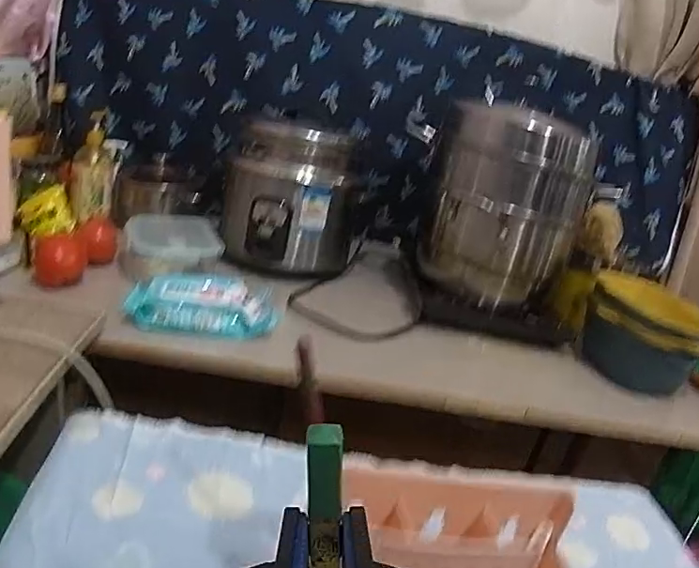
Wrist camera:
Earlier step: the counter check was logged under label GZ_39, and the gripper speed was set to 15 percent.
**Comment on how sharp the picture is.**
The picture is rather soft and blurry, so fine details and small print are hard to make out.

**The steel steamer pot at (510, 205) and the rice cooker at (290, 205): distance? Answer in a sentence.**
The straight-line distance between the steel steamer pot at (510, 205) and the rice cooker at (290, 205) is 35.0 cm.

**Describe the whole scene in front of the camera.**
A kitchen counter holds steel cookware, tomatoes, bottles, a teal packet and a stack of basins, with a dark blue patterned curtain behind it. In front is a surface with a light blue spotted covering, where a gripper points a green-ended object upward beside a peach-coloured plastic item.

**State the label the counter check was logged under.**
The counter check was logged under label GZ_39.

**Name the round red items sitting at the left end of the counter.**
Tomatoes

